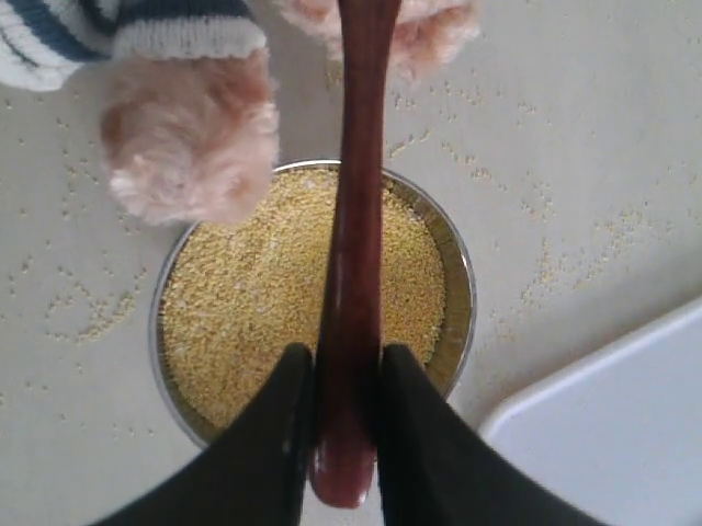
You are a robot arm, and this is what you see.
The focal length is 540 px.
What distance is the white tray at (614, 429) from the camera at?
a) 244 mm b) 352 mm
b
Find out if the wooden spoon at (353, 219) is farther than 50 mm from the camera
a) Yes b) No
a
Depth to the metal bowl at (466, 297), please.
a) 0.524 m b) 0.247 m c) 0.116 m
b
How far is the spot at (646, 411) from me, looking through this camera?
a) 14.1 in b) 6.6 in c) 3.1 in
a
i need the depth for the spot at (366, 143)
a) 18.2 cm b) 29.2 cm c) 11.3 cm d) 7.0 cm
c
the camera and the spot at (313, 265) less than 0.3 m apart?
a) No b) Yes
b
